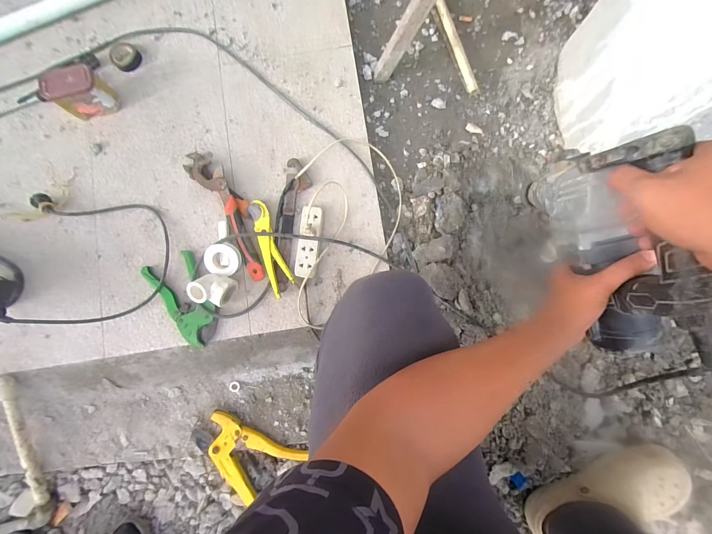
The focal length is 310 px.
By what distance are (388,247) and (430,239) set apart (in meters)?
0.087

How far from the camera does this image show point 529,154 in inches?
28.68

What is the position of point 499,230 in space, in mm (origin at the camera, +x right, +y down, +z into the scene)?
(331, -84, 726)

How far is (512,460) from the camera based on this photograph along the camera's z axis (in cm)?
58.9

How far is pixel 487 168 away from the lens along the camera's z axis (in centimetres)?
70.7

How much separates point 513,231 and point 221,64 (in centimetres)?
75.3

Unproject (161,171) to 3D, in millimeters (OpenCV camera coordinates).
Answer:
(-412, -202, 663)

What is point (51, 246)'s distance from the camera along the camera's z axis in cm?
63.5

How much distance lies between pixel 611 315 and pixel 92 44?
41.84 inches

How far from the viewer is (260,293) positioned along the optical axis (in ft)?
2.111

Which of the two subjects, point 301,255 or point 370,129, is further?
point 370,129

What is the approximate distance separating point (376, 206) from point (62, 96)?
0.641 m

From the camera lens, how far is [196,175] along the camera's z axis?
0.646 m

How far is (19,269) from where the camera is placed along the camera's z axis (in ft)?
1.998

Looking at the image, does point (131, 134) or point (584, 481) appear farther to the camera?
point (131, 134)

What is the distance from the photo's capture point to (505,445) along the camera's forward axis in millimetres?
596

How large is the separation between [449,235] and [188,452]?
69.4 centimetres

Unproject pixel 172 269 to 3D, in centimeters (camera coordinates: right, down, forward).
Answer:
(-37.6, 0.4, 64.2)

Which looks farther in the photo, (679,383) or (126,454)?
(126,454)

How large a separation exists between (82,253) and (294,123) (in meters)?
0.511

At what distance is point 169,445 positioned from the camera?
64.7 cm
